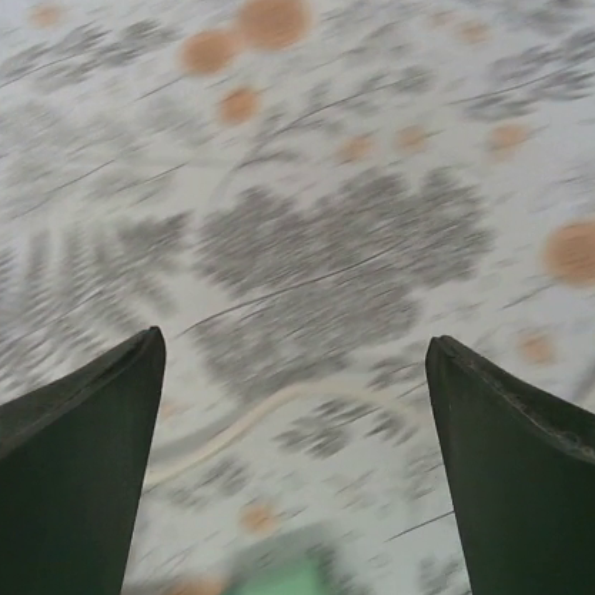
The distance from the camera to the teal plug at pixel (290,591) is 219 millimetres.
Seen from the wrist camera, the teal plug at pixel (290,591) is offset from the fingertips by 2 millimetres to the left.
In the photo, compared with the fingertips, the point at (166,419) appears lower.
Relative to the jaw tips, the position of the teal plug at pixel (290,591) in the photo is lower.
